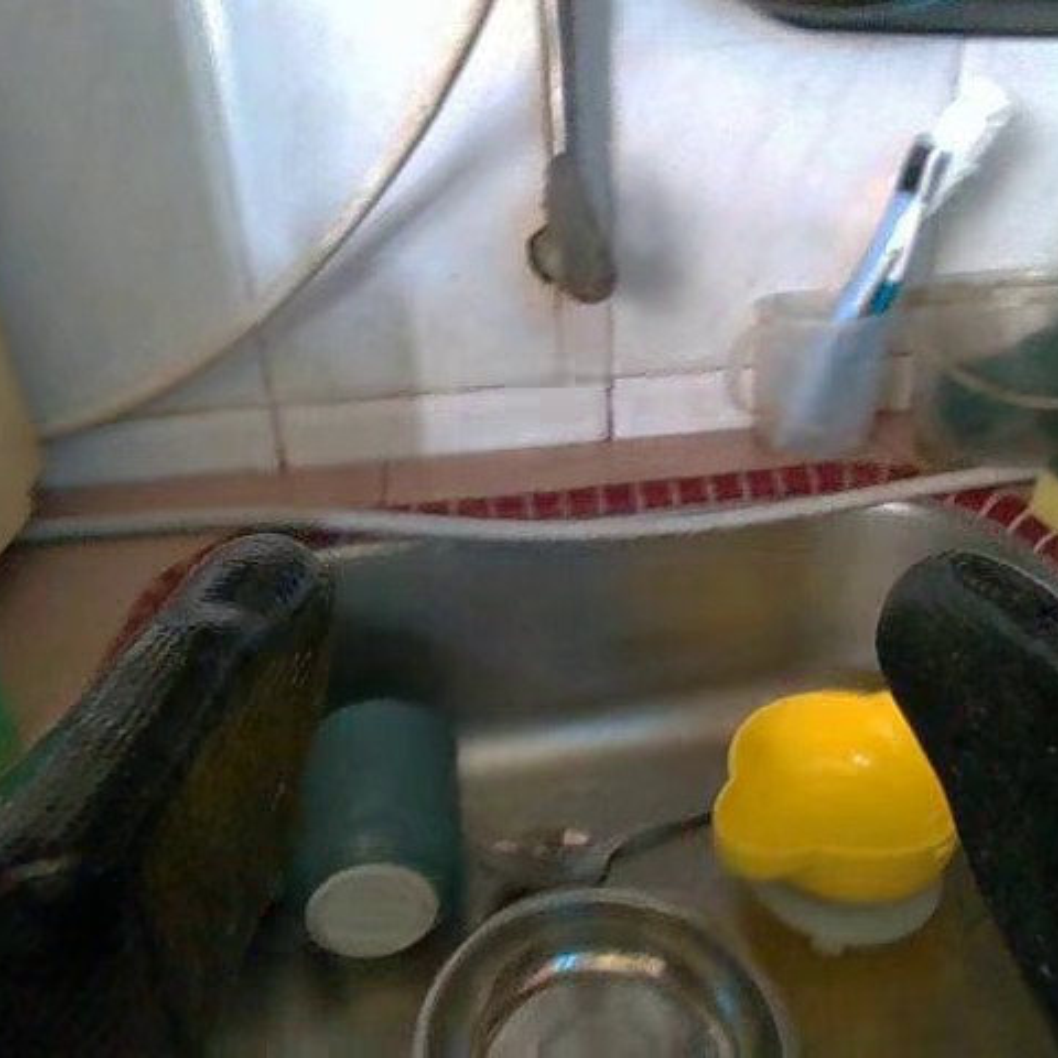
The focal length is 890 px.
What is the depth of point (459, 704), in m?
0.482
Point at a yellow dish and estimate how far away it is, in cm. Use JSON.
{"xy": [832, 805], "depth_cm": 40.9}
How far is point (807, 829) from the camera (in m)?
0.391
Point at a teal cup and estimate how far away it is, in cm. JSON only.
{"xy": [373, 827], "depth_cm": 38.0}
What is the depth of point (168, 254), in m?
0.441
